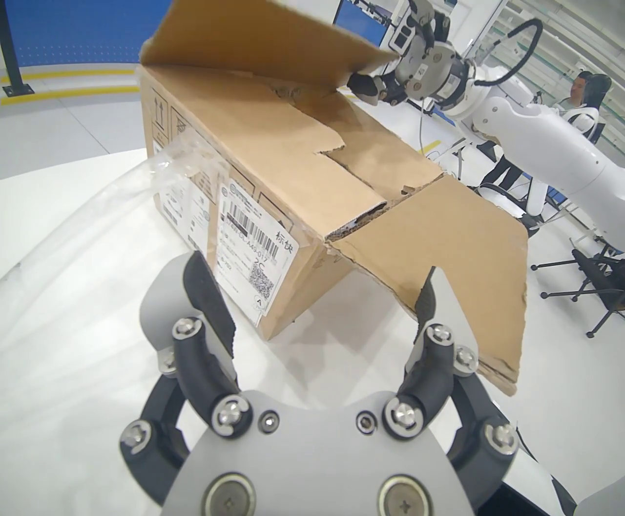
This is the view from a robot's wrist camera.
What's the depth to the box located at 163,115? 192 millimeters.
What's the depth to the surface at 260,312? 226 millimeters.
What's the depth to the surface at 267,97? 220 millimeters.
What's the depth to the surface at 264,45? 200 millimeters.
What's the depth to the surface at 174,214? 259 millimeters.
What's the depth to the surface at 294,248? 160 millimeters.
